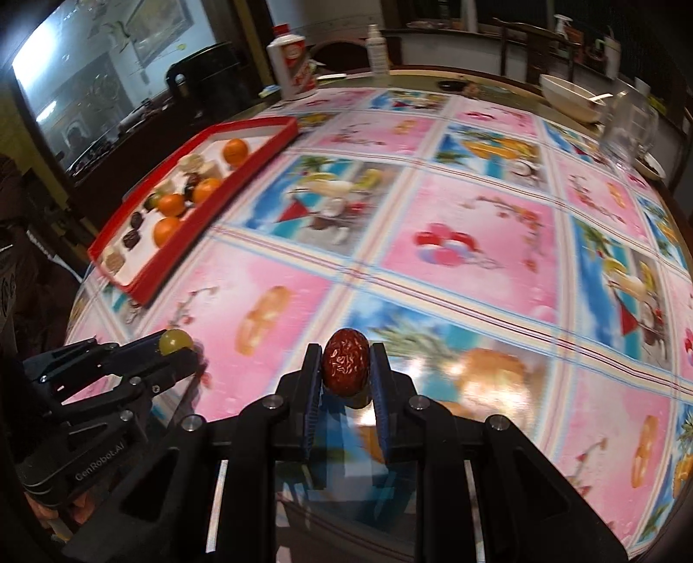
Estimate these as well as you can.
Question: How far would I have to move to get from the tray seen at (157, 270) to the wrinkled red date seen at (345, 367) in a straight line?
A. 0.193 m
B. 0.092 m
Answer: A

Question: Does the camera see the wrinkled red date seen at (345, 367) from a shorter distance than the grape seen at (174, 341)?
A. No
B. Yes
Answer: B

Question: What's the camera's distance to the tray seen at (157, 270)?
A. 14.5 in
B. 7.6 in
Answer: B

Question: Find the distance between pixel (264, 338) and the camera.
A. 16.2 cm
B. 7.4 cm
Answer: A

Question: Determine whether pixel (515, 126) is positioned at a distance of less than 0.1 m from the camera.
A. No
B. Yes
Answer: A

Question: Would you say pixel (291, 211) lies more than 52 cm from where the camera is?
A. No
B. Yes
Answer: A

